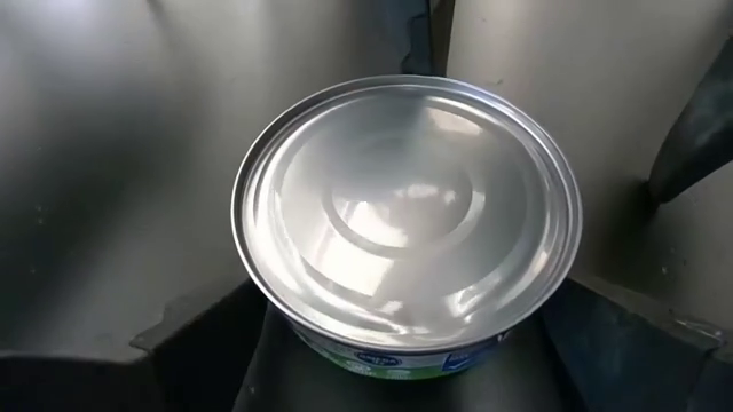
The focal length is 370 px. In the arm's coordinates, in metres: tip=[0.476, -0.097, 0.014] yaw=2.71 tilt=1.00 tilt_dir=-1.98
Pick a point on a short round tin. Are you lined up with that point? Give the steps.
Short round tin: at (408, 223)
Going straight down, the gripper lands at: (403, 274)
Gap right in the image ≈ 0.001 m
Gap up in the image ≈ 0.006 m
Image right, in the arm's axes = (cos(yaw), sin(yaw)) = (cos(2.71), sin(2.71)) = (-0.908, 0.418)
Image up, in the arm's axes = (-sin(yaw), cos(yaw)) = (-0.418, -0.908)
Move = gap right * image right + gap up * image up = 0.001 * (-0.908, 0.418) + 0.006 * (-0.418, -0.908) = (-0.003, -0.005) m
Goal = tip + move = (0.476, -0.097) + (-0.003, -0.005) = (0.473, -0.102) m
Length of the move = sqrt((-0.003)^2 + (-0.005)^2) = 0.006 m
Lined up (within 0.02 m)? 0.006 < 0.02, so yes
